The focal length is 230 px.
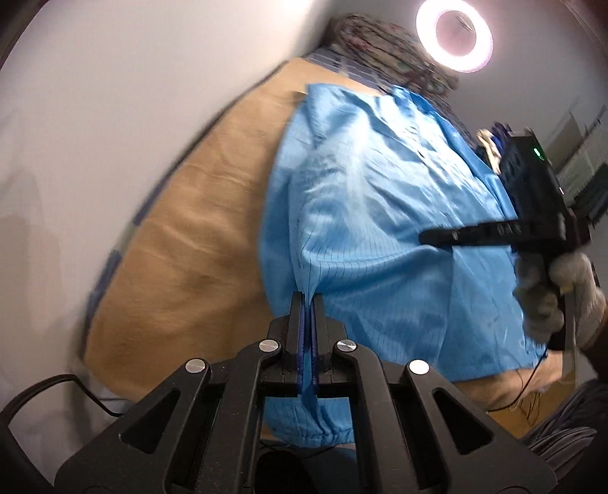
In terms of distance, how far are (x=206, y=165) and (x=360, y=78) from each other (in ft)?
2.55

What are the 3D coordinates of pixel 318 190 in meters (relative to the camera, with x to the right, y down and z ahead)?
(0.012, -0.040, 0.179)

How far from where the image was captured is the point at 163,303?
0.486 feet

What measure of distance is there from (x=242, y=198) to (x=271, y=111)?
18.6 centimetres

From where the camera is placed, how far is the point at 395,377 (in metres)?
0.07

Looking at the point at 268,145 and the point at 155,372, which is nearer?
the point at 155,372

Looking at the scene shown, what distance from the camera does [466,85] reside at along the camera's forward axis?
3.662ft

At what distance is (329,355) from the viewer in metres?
0.08

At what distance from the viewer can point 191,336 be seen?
146 millimetres

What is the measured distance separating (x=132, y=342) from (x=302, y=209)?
0.16m

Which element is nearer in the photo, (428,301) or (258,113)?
(428,301)

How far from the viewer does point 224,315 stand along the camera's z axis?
0.532ft

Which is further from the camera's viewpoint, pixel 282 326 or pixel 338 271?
pixel 338 271

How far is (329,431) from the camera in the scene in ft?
0.38

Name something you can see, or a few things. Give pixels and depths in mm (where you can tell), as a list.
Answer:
- white wall (113, 95)
- tan-covered bed (189, 243): 181 mm
- ring light (454, 36)
- large light-blue garment (372, 212)

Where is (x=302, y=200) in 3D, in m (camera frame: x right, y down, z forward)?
(-0.001, -0.030, 0.174)

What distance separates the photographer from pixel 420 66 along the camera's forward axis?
0.83m

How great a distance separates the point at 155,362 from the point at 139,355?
0.045 ft
